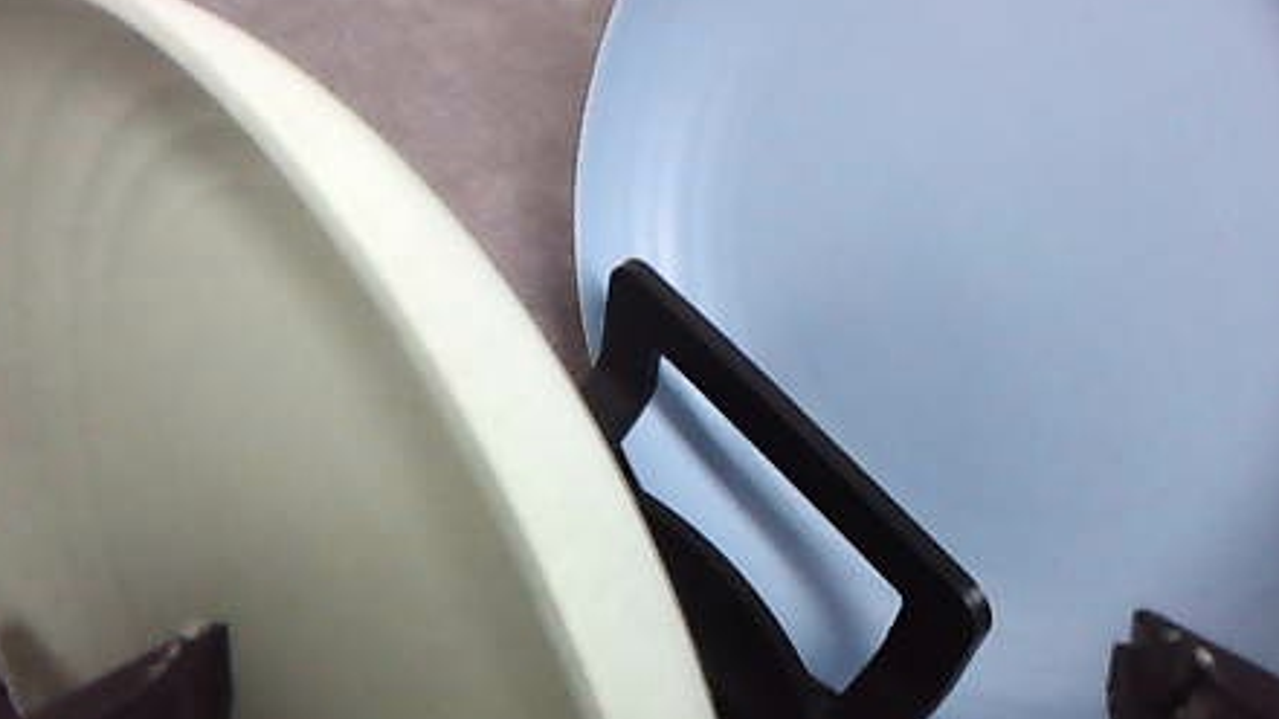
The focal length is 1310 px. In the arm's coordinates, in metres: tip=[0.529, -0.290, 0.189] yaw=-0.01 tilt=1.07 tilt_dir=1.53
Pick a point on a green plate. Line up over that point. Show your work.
Green plate: pixel (314, 540)
Where the gripper would land: (679, 662)
Offset right in the image ≈ -0.048 m
Offset up in the image ≈ 0.038 m
Image right, in the arm's axes = (cos(yaw), sin(yaw)) = (cos(-0.01), sin(-0.01)) = (1.000, -0.010)
Image up, in the arm's axes = (-sin(yaw), cos(yaw)) = (0.010, 1.000)
Move = offset right × image right + offset up × image up = -0.048 × (1.000, -0.010) + 0.038 × (0.010, 1.000) = (-0.048, 0.038) m
New position = tip + move = (0.529, -0.290) + (-0.048, 0.038) = (0.481, -0.252) m
Distance to move = √((-0.048)² + 0.038²) = 0.061 m
Lined up to begin with (within 0.02 m)? 0.061 ≥ 0.02, so no
